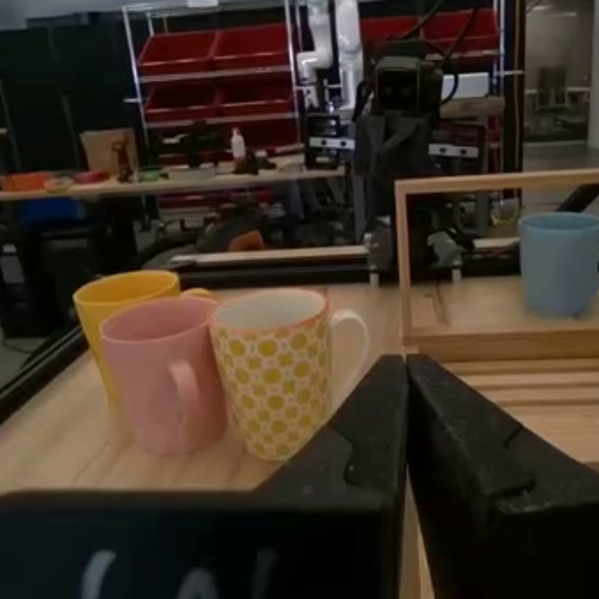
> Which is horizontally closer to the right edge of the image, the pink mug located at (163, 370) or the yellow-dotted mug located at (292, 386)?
the yellow-dotted mug
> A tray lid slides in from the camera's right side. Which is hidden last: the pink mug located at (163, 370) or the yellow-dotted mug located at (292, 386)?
the pink mug
